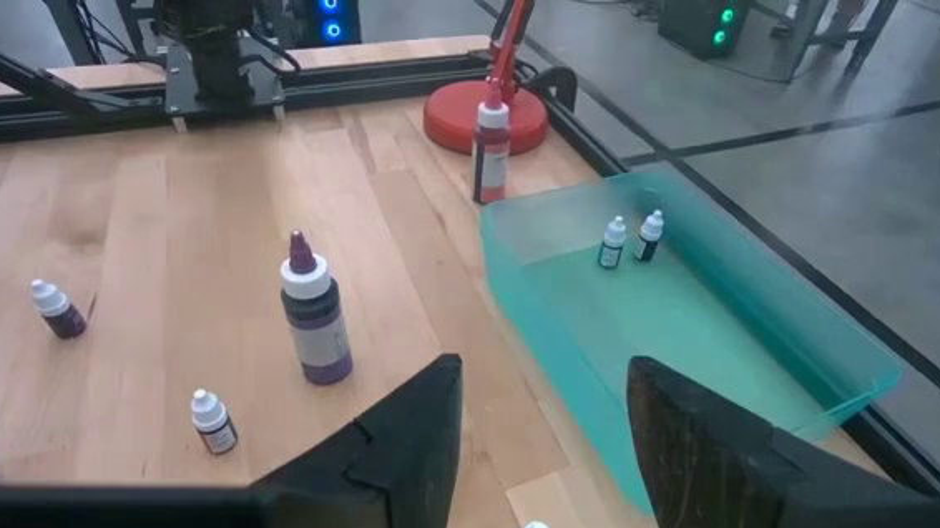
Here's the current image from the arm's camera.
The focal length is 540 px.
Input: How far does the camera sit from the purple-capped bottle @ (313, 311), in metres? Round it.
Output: Approximately 0.33 m.
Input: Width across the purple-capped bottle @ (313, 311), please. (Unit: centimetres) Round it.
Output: Approximately 3 cm.
